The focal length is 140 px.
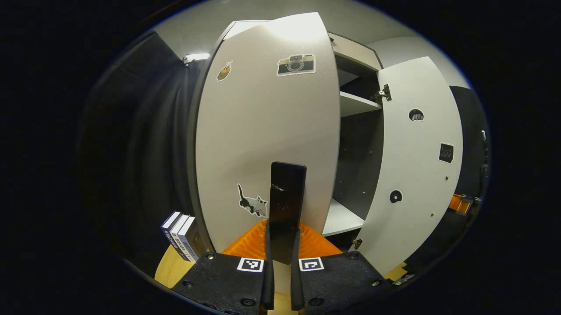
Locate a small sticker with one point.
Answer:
[224,71]

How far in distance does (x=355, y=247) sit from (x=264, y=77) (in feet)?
2.123

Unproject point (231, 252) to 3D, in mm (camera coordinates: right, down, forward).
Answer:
(-36, 76, 74)

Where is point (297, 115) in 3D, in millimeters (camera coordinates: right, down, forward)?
(18, -55, 146)

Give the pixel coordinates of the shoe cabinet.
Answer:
(354, 52)

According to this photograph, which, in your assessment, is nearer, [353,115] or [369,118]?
[369,118]

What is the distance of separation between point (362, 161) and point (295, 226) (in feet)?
1.470

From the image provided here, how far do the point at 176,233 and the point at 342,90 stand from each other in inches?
39.09

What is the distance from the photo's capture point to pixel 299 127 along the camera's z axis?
0.482 feet

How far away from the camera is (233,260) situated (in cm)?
6.1

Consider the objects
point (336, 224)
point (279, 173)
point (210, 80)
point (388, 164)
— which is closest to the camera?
point (279, 173)

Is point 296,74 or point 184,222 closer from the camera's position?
point 296,74

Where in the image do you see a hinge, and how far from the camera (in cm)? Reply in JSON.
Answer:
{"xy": [386, 92], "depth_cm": 29.7}

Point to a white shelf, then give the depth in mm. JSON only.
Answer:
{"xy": [357, 104], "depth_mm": 358}

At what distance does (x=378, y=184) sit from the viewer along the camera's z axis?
35.4cm

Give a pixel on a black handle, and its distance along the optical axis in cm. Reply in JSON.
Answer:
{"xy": [287, 197], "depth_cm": 11.0}

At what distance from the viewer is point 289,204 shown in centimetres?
11.0

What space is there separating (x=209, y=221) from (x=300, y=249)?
248 mm

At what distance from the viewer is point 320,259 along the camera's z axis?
0.063 metres

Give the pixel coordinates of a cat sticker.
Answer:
(252, 204)

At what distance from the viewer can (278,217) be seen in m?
0.114

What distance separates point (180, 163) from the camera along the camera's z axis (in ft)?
2.348

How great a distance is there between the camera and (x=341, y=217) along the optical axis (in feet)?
1.468
